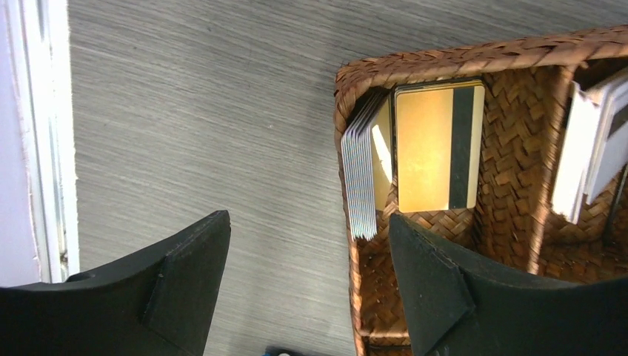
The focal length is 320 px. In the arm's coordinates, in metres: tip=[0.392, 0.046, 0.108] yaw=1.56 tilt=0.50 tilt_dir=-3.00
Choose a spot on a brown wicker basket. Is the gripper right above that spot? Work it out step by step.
Brown wicker basket: at (585, 53)
Spot straight below the gripper: (318, 159)
Gap right in the image ≈ 0.108 m
Gap up in the image ≈ 0.073 m
Image right, in the arm's axes = (cos(yaw), sin(yaw)) = (cos(1.56), sin(1.56)) = (0.011, 1.000)
Image up, in the arm's axes = (-sin(yaw), cos(yaw)) = (-1.000, 0.011)
Move = gap right × image right + gap up × image up = 0.108 × (0.011, 1.000) + 0.073 × (-1.000, 0.011) = (-0.072, 0.109) m
Goal = tip + move = (0.392, 0.046) + (-0.072, 0.109) = (0.320, 0.155) m
Distance to move = √((-0.072)² + 0.109²) = 0.131 m
Lined up (within 0.02 m)? 0.131 ≥ 0.02, so no
